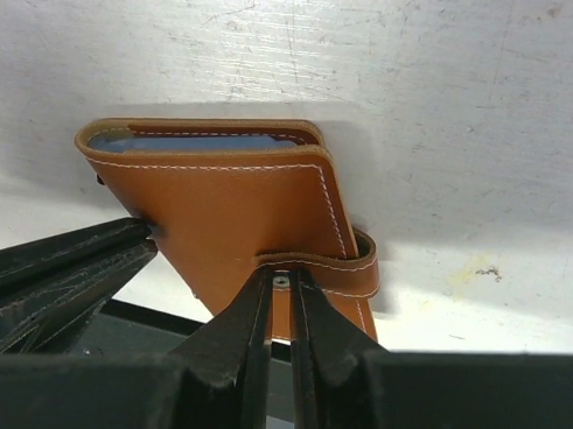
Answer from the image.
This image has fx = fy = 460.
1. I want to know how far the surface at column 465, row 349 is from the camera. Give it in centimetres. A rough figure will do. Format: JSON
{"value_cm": 19}
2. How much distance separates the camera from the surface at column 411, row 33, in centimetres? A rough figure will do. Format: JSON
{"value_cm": 9}
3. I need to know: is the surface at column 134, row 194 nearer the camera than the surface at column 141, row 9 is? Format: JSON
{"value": false}
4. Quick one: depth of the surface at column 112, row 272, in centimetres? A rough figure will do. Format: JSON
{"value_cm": 14}
